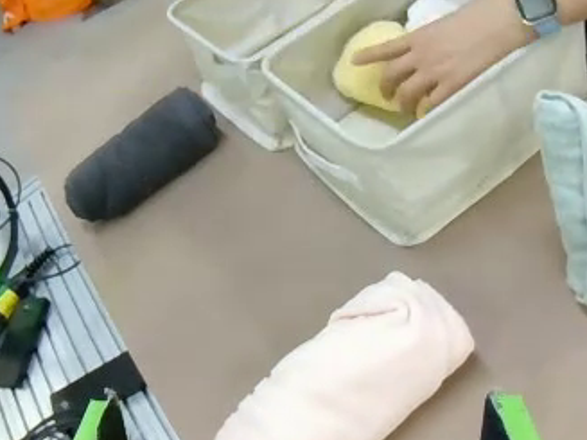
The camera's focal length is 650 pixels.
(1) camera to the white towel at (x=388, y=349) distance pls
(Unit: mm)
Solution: 482 millimeters.
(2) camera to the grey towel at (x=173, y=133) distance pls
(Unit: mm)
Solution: 771 millimeters.
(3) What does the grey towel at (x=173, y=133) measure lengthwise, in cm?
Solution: 21.2 centimeters.
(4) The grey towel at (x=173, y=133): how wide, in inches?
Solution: 3.3 inches.
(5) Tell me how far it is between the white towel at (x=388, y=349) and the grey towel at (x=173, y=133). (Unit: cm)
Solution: 41.8 centimeters.
